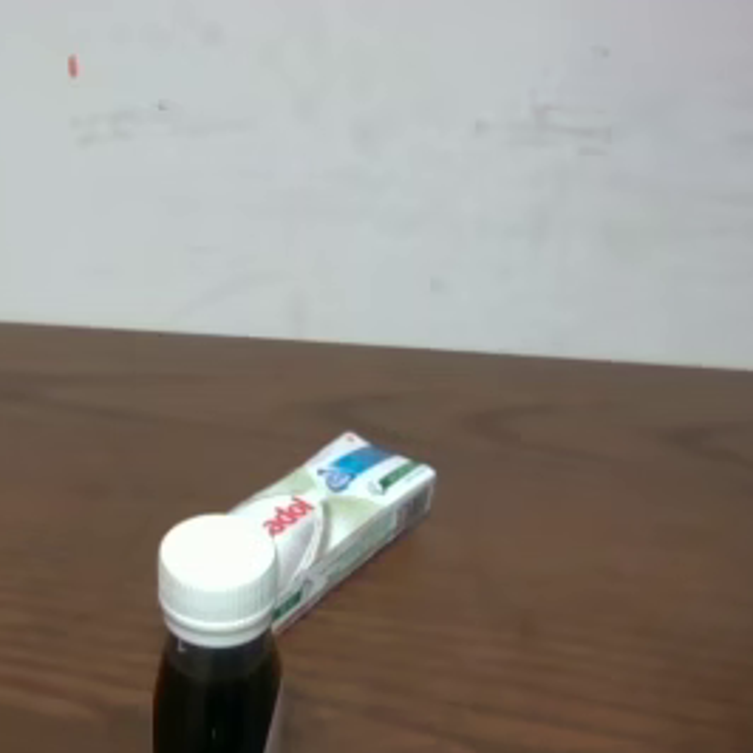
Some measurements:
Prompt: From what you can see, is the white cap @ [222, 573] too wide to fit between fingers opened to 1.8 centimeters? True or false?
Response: true

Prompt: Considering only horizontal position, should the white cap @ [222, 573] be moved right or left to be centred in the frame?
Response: right

